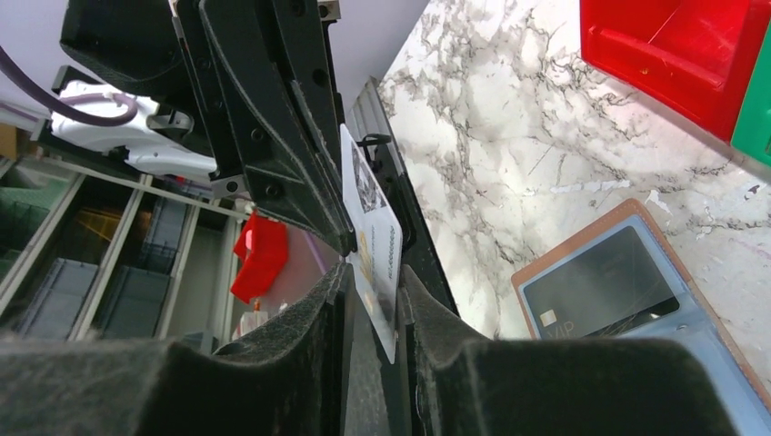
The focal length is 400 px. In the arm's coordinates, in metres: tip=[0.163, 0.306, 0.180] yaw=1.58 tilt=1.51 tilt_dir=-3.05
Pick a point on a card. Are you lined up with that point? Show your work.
Card: at (375, 259)
Where the gripper would land if lowered vertically: (374, 270)
Error right in the image ≈ 0.008 m
Error up in the image ≈ -0.001 m
Image right, in the arm's axes = (cos(yaw), sin(yaw)) = (cos(1.58), sin(1.58)) = (-0.009, 1.000)
Image up, in the arm's axes = (-sin(yaw), cos(yaw)) = (-1.000, -0.009)
Move = error right * image right + error up * image up = 0.008 * (-0.009, 1.000) + (-0.001) * (-1.000, -0.009) = (0.001, 0.008) m
Goal = tip + move = (0.163, 0.306) + (0.001, 0.008) = (0.164, 0.314) m
Length of the move = sqrt(0.001^2 + 0.008^2) = 0.008 m
Lined up (within 0.02 m)? 0.008 < 0.02, so yes
